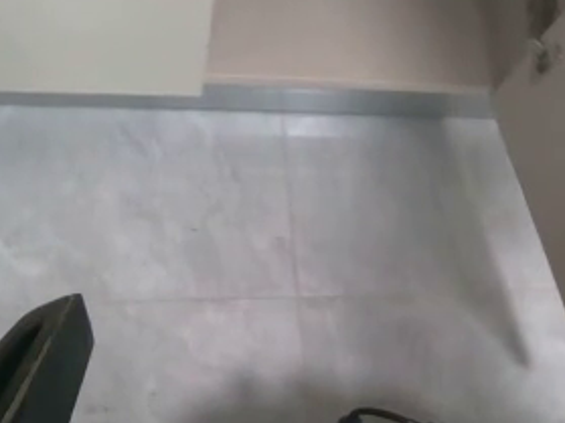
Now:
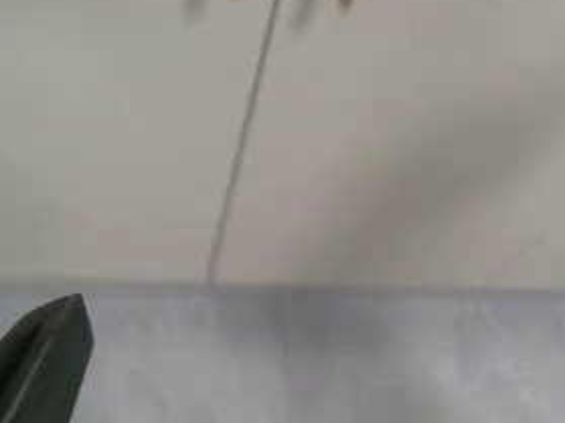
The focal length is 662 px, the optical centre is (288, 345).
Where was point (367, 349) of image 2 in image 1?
[376, 174]
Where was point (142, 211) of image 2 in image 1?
[123, 1]
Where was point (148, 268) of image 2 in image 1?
[136, 74]
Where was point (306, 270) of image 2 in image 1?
[310, 80]
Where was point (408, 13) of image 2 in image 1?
out of view
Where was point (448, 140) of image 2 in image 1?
out of view
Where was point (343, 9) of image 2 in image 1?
out of view
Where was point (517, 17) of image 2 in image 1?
out of view
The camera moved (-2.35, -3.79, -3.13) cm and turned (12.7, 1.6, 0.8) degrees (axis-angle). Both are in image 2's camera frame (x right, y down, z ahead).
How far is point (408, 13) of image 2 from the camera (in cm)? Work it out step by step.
In image 1: out of view, so can't triangulate
Depth ≈ 51.1 cm
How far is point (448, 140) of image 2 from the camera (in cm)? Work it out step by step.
In image 1: out of view, so can't triangulate
Depth ≈ 65.6 cm
